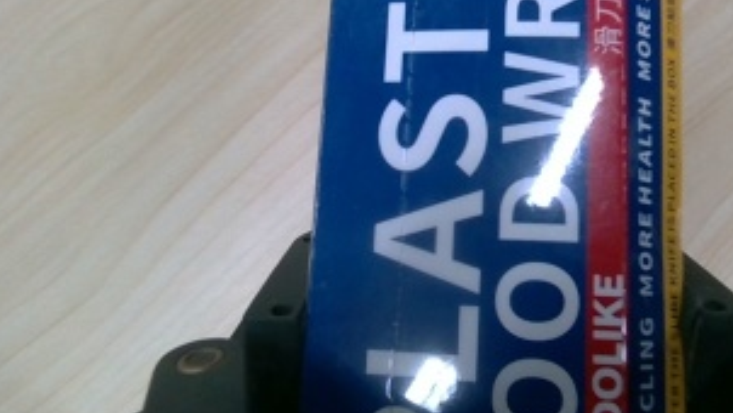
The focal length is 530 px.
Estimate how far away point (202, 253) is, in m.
0.179
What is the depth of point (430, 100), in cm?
7.2
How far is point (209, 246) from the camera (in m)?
0.179
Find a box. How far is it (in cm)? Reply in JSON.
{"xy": [491, 406], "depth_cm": 6.6}
